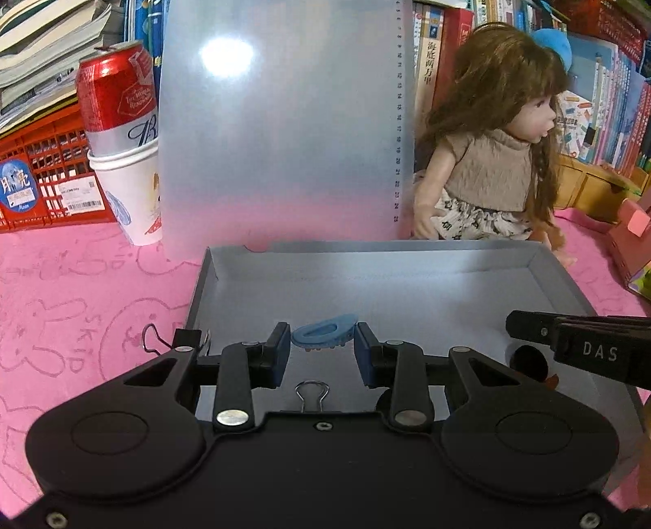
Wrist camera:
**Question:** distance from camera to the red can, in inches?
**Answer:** 6.2 inches

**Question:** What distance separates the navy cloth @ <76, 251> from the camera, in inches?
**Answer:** not in view

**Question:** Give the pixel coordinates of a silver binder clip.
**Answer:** <312, 394>

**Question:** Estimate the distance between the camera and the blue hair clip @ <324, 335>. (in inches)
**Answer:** 6.0 inches

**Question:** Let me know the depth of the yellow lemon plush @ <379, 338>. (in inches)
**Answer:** not visible

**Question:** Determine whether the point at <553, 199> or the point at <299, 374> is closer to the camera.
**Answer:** the point at <299, 374>

